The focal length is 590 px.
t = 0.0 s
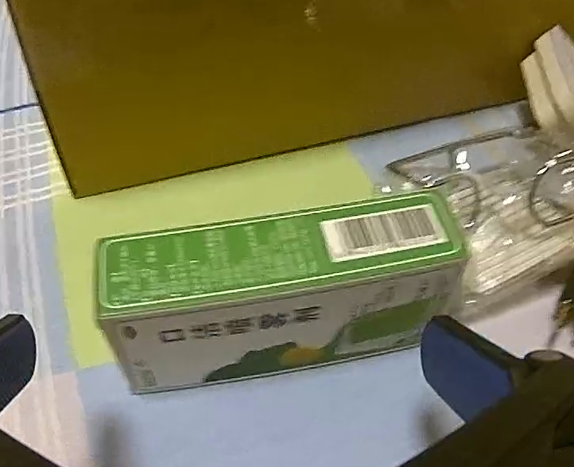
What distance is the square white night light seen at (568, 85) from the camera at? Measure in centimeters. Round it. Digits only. 24
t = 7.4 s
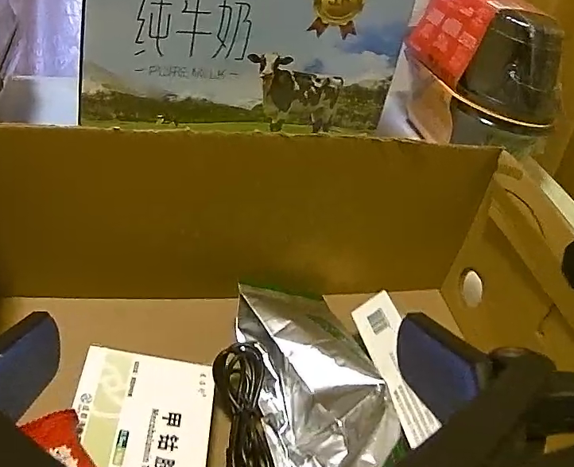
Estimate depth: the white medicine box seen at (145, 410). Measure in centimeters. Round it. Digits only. 29
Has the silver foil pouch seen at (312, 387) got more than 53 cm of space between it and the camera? nope
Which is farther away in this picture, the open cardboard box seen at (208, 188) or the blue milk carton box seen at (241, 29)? blue milk carton box
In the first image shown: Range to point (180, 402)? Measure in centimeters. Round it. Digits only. 21
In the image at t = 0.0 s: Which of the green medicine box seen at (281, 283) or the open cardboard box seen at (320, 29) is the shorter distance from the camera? green medicine box
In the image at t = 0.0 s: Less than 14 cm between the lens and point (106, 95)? nope
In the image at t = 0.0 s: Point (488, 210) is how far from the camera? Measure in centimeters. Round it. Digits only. 23
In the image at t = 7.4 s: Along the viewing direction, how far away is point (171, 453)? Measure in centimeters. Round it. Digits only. 28
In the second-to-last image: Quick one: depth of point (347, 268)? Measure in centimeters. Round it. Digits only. 18
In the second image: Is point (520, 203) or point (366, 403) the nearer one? point (366, 403)
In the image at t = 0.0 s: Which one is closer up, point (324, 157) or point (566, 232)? point (566, 232)
